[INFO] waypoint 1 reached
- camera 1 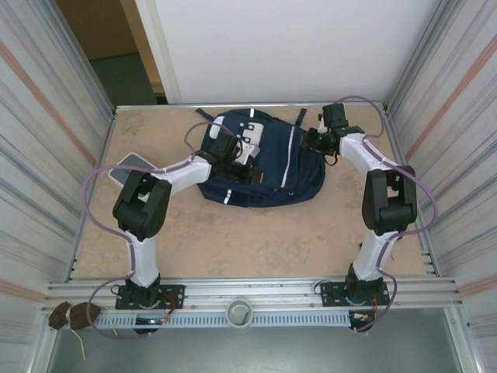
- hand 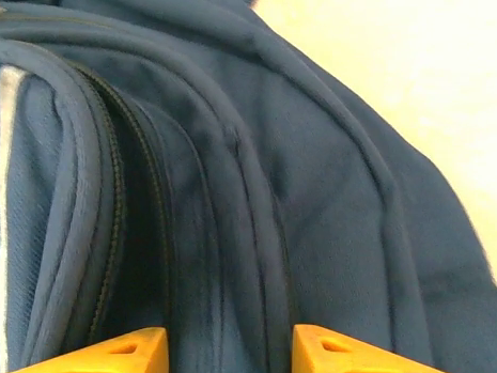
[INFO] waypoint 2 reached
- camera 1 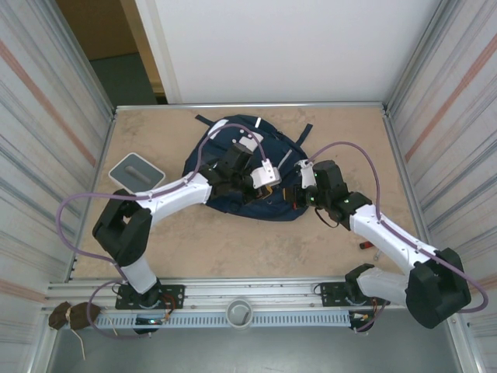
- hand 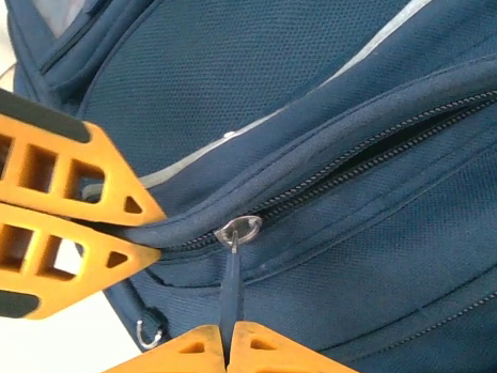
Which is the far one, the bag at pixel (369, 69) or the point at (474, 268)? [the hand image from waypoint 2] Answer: The bag at pixel (369, 69).
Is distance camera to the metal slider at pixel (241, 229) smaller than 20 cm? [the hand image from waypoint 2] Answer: Yes.
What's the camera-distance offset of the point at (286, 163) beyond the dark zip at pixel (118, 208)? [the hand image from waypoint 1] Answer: About 4.5 cm.
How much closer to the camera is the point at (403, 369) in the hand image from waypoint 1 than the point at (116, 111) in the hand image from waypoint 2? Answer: 12.4 cm.
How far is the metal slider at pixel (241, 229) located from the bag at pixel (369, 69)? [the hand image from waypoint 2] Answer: About 6.9 cm.
